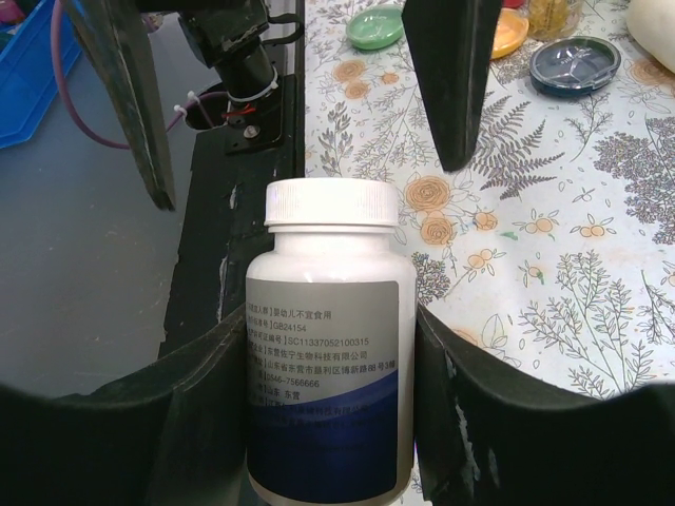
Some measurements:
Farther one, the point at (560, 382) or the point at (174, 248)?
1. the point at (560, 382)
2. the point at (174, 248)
2. the point at (174, 248)
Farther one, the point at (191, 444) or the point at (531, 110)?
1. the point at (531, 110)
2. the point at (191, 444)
1. the point at (531, 110)
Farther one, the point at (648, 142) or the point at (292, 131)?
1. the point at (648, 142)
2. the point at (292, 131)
2. the point at (292, 131)
